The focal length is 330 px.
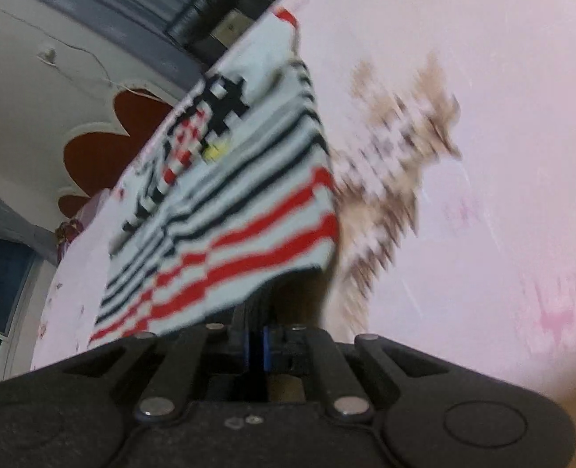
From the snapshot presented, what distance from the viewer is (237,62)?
495 millimetres

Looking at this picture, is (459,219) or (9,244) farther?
(9,244)

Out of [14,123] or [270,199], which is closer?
[270,199]

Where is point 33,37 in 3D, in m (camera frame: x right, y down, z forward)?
(-1.533, -1.241, 1.298)

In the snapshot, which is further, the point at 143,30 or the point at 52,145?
the point at 52,145

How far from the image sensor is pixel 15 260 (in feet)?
6.289

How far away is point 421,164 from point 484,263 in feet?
0.227

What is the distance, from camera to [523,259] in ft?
0.362

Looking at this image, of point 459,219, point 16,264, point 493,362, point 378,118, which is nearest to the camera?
point 493,362

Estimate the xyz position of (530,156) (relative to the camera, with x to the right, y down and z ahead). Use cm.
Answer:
(11.5, -3.6, 12.1)

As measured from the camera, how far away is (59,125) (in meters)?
1.792

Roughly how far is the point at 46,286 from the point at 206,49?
2.039m

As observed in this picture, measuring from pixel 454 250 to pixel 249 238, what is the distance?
0.506 feet

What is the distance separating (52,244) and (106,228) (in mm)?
1961

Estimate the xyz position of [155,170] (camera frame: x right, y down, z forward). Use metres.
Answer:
(-0.237, -0.116, 0.554)

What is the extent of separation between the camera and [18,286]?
1.846 metres

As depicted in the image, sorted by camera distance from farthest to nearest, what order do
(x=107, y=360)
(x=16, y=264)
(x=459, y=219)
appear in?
(x=16, y=264), (x=459, y=219), (x=107, y=360)

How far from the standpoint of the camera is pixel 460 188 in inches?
5.74

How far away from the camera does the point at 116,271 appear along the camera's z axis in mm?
499

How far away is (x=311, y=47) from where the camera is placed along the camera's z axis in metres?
0.334

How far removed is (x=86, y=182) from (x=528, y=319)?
8.526 feet

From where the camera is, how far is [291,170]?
0.251 meters
